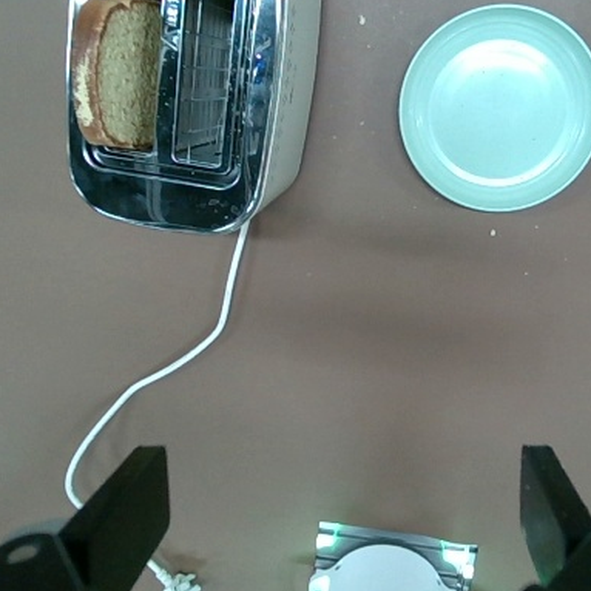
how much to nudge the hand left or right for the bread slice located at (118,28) Left 0.17 m.
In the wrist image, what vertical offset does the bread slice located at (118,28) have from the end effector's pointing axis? Up 0.18 m.
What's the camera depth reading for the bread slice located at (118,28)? 0.40 m.
